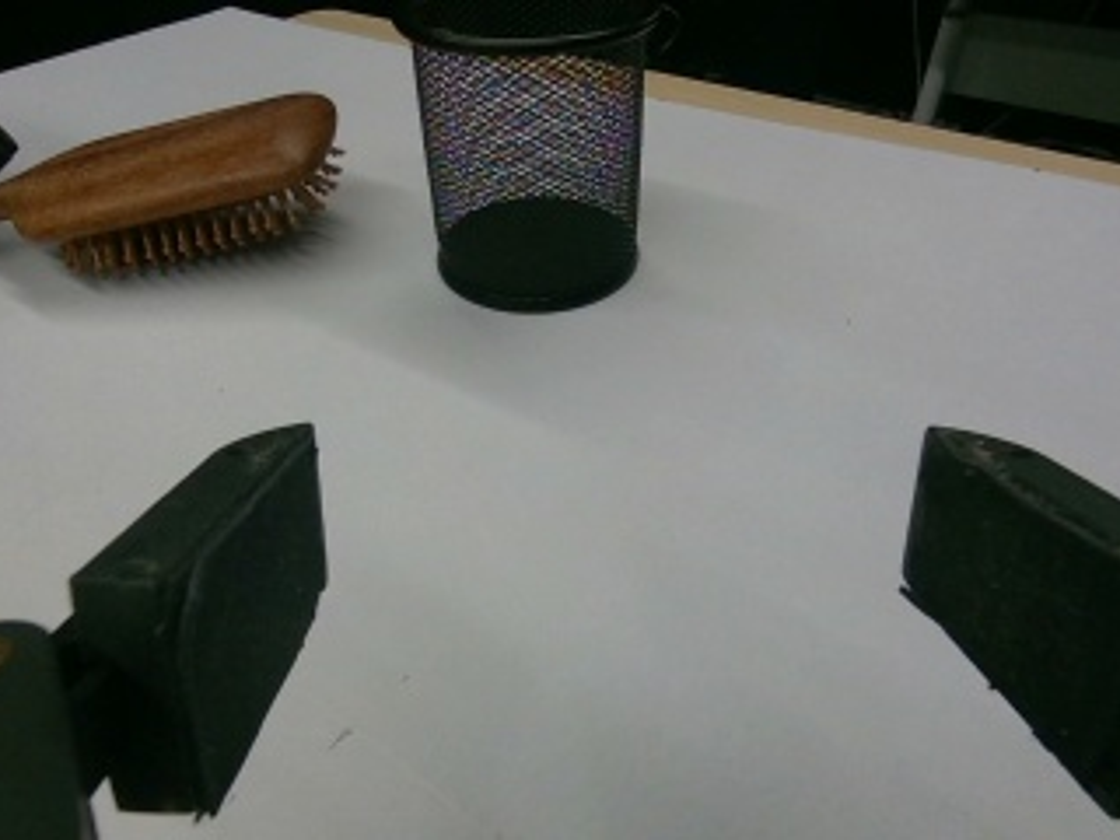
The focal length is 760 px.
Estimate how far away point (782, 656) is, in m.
0.181
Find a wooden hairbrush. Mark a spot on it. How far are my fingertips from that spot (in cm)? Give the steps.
Where the fingertips would meet: pixel (608, 463), depth: about 11.2 cm
Wooden hairbrush: pixel (190, 187), depth: about 28.9 cm
Ahead = object depth - fingertip depth = 28.9 - 11.2 = 17.7 cm
Right of the fingertips: about -14.5 cm
Down from the fingertips: about -9.5 cm
Total distance = sqrt(ahead^2 + right^2 + down^2) = sqrt(17.7^2 + (-14.5)^2 + (-9.5)^2) = 24.8 cm
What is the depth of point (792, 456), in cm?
23.0
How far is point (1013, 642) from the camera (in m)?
0.080
